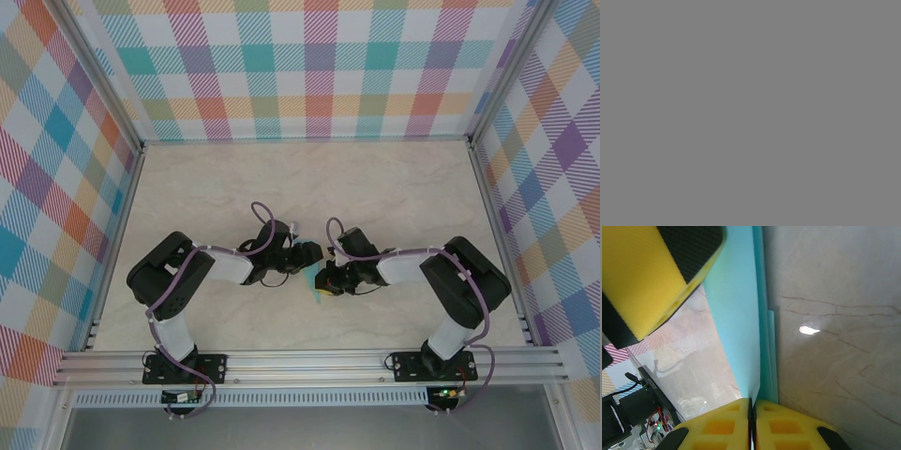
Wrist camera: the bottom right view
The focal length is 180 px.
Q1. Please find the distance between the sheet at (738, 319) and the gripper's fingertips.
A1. 4.6 cm from the fingertips.

